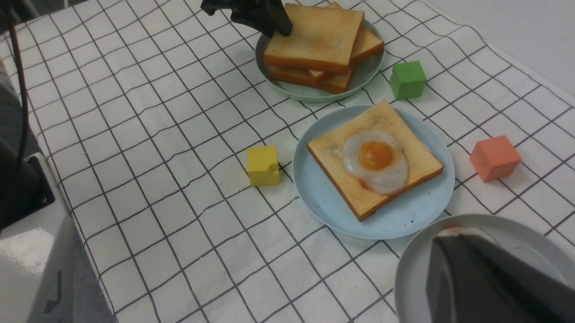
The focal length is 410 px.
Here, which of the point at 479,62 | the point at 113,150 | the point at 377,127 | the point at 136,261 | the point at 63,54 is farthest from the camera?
the point at 63,54

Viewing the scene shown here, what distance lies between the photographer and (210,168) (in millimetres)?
513

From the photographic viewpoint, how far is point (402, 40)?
62.1 cm

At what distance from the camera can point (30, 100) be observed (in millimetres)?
597

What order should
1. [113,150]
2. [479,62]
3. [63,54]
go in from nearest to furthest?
[113,150] < [479,62] < [63,54]

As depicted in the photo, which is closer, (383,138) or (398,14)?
(383,138)

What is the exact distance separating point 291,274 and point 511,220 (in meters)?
0.237

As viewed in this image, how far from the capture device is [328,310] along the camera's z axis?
410 millimetres

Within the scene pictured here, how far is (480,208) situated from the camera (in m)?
0.461

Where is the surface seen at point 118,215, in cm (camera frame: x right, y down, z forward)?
(-21.0, 5.5, 48.5)

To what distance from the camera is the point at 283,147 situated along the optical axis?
52.5 cm

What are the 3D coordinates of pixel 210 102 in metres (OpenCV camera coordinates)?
(-0.121, -0.094, 0.576)

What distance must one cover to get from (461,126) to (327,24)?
0.766ft

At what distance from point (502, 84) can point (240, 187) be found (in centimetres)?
38.1

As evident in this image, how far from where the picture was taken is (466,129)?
1.716ft

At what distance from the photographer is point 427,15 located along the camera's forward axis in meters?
0.649

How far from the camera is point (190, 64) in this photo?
2.034 ft

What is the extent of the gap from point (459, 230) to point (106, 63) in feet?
1.820

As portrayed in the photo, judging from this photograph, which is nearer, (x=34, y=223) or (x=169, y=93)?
(x=34, y=223)

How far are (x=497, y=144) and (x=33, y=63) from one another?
0.680 meters

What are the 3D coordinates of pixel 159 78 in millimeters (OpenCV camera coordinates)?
(-203, -134, 608)

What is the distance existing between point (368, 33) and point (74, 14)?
504 mm

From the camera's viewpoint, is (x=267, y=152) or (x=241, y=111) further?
(x=241, y=111)
